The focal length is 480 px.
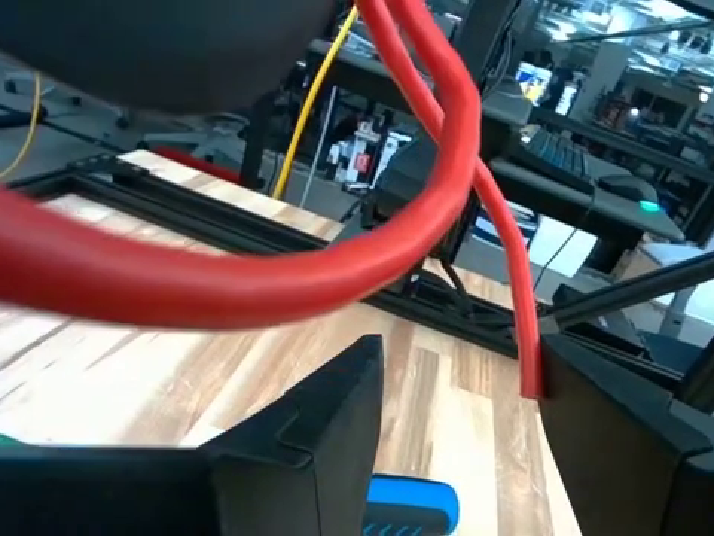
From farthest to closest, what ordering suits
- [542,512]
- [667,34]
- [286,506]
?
[667,34] → [542,512] → [286,506]

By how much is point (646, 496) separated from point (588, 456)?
0.015 metres

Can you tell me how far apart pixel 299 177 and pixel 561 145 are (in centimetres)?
223.4

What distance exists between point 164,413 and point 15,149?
2.679 meters

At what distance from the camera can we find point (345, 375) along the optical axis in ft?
0.264

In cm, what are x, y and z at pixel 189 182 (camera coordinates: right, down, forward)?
(-21.9, -11.3, 66.0)

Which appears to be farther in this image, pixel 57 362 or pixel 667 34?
pixel 667 34

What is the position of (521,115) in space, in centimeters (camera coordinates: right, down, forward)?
(29.7, -27.5, 84.5)

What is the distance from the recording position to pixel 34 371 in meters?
0.339

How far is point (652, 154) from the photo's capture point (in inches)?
121.20

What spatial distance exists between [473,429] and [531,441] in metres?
0.056

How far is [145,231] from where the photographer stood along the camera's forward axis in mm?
533

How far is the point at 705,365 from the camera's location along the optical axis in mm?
475

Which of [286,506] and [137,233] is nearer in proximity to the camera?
[286,506]

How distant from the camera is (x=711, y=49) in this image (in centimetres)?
279.6

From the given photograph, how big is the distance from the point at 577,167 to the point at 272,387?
28.89 inches

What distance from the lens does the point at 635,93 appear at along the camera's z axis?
3002 millimetres

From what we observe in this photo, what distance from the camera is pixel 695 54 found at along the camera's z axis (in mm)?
2833

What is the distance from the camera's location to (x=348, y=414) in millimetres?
71

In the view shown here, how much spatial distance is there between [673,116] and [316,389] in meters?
3.730

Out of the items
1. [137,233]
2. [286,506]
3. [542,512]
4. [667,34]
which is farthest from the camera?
[667,34]

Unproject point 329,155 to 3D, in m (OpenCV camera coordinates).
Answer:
(-0.185, -0.788, 3.428)

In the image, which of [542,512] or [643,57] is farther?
[643,57]
